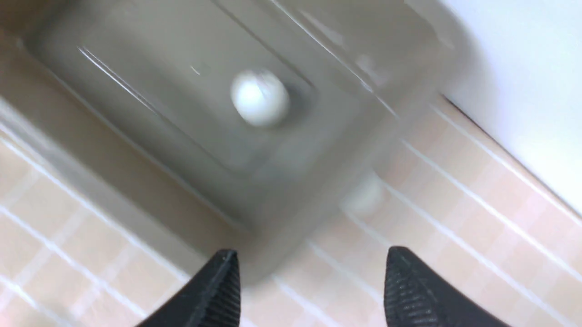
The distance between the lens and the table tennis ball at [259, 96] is 0.29 meters.
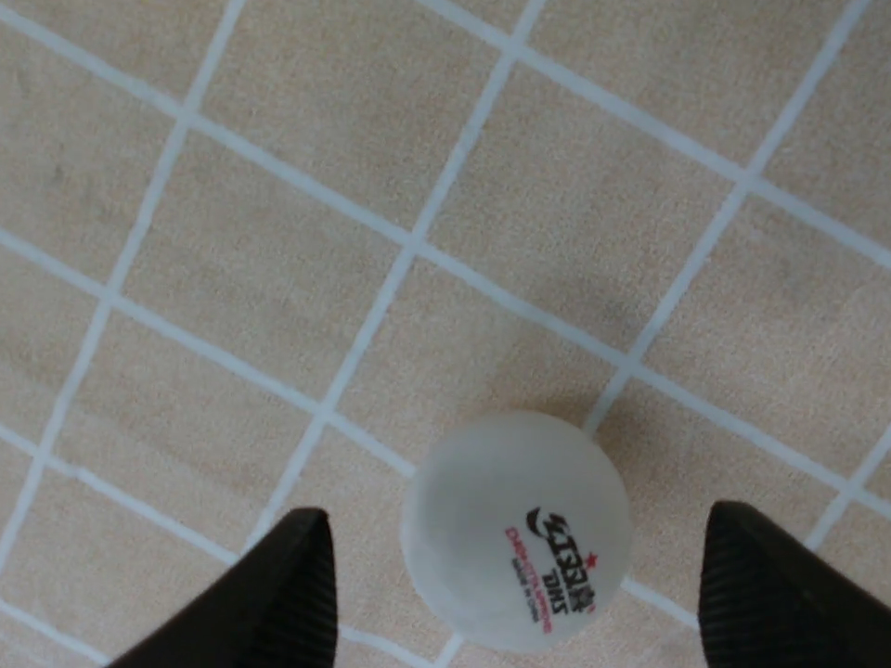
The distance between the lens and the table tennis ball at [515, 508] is 0.13 meters.
